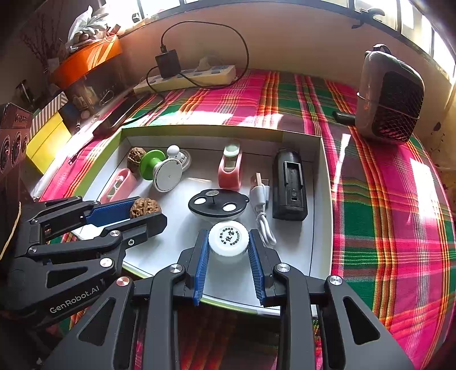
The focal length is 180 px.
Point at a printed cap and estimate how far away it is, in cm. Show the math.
Location: (228, 238)
Endpoints: (208, 241), (248, 236)
Size in the image = √((248 − 208)² + (241 − 236)²) = 40 px
True size ≈ 2.6 cm
Depth = focal length × true size / size in the image = 180 × 2.6 / 40 = 11.7 cm
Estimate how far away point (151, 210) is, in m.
0.136
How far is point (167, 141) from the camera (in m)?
0.198
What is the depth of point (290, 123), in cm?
21.1
